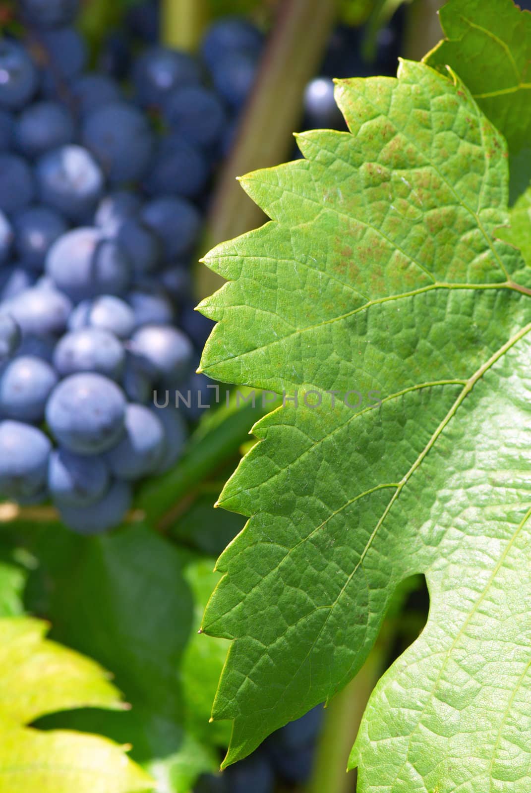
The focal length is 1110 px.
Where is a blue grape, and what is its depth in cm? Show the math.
Pixel: (88, 265)
Edges: (47, 254), (130, 275)
Size in the image = √((130 − 47)² + (275 − 254)²) = 86 px
True size ≈ 1.5 cm
Depth = focal length × true size ÷ size in the image = 1110 × 1.5 ÷ 86 = 19.4 cm
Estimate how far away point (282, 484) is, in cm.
15.1
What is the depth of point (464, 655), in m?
0.15
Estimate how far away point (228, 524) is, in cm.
20.9
